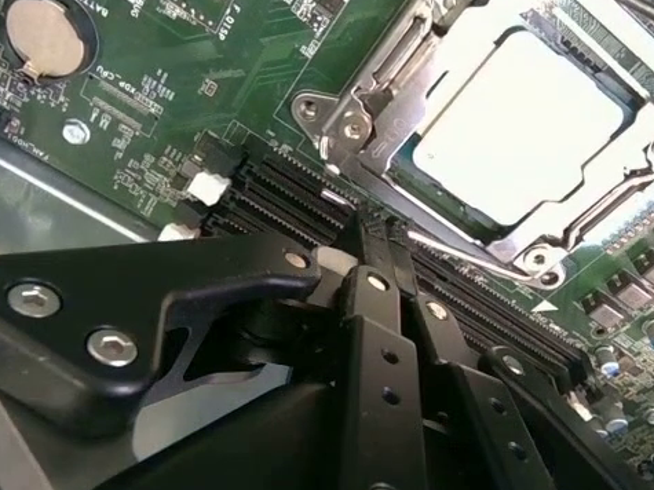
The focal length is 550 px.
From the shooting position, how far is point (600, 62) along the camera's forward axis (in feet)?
0.448

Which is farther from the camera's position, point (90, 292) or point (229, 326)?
point (229, 326)

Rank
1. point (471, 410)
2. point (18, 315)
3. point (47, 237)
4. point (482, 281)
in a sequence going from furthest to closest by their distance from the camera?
point (482, 281), point (47, 237), point (471, 410), point (18, 315)

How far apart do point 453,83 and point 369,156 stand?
29mm

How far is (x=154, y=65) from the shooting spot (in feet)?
0.492

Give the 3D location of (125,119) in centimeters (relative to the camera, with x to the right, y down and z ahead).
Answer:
(-5.8, -3.6, 15.9)

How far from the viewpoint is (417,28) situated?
13.1 cm

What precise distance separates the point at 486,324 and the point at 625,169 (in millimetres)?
66

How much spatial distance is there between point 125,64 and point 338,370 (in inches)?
4.28

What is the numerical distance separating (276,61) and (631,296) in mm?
129

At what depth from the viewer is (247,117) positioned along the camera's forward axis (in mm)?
156

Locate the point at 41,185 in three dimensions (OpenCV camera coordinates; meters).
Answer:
(-0.086, -0.018, 0.166)

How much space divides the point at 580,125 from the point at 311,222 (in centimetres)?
7.9

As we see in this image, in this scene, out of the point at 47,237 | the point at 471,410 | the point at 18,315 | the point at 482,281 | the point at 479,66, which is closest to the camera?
the point at 18,315

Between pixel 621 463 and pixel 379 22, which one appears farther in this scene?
pixel 379 22

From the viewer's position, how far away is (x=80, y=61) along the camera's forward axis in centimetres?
14.5

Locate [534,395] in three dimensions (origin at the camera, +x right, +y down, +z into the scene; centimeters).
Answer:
(4.2, 3.0, 10.7)

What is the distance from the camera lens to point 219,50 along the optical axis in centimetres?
14.6

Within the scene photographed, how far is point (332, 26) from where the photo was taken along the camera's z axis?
5.52 inches

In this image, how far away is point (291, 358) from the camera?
0.365 feet

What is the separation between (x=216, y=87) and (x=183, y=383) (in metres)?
0.087

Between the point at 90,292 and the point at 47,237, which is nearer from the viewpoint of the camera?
the point at 90,292

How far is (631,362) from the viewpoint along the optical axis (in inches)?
7.49
